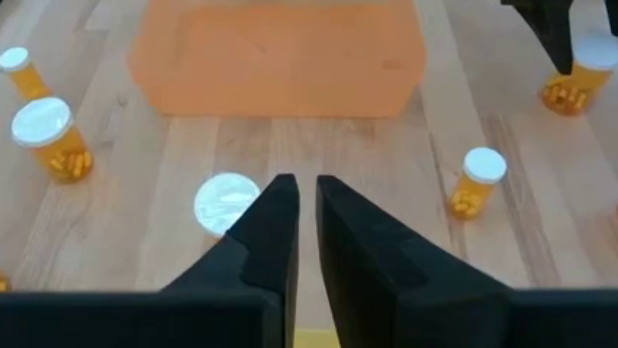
Give the horizontal offset in the image from the fingertips to the round cap located at (227, 193). Give it in centimeters. Reply in plain English.
Answer:
Measured sideways from the fingers, the position of the round cap located at (227, 193) is 3.6 cm left.
Still short of the small bottle located at (47, 134) after the jaws advance 10 cm straight ahead?
Answer:
yes
How should I move, left or right, to get my gripper in line with the small bottle located at (47, 134)? Reply in plain English.
Answer:
Compared with the jaws, the small bottle located at (47, 134) is off to the left.
